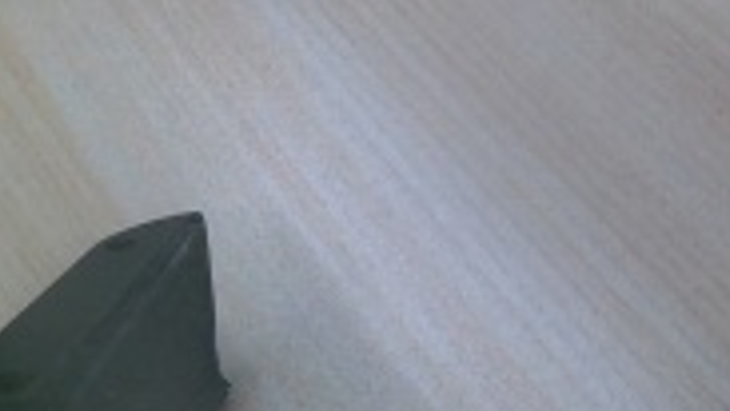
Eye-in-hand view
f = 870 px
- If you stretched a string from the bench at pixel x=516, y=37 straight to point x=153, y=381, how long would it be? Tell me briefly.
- About 7.5 centimetres, straight-line.
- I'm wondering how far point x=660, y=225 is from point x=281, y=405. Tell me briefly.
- Around 5.2 centimetres.
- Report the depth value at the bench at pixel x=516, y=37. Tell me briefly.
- 12.7 centimetres from the camera.
